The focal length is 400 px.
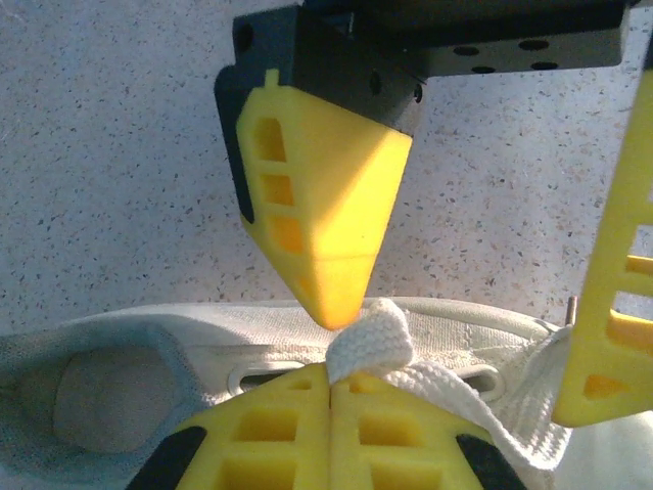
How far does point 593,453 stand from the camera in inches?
4.57

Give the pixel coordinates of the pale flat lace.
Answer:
[374,343]

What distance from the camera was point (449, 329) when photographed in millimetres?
141

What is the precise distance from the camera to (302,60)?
0.082 metres

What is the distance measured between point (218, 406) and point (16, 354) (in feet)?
0.323

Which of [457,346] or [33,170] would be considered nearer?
[457,346]

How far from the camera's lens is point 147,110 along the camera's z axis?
0.273 metres

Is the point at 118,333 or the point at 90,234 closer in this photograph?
the point at 118,333

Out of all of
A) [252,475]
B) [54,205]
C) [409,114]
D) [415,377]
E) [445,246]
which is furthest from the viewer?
[54,205]

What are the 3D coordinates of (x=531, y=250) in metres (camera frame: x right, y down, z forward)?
(0.097, 0.002, 0.187)

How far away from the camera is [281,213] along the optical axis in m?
0.097

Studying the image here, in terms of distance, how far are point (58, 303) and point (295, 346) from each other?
18.3 cm

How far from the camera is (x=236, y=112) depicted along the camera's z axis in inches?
3.66

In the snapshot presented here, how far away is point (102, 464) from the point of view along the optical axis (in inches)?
4.62

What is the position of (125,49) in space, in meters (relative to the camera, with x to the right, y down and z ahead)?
(-0.154, -0.150, 0.302)

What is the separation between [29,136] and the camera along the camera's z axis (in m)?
0.288

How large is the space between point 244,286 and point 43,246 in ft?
0.466

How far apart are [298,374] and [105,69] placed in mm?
313
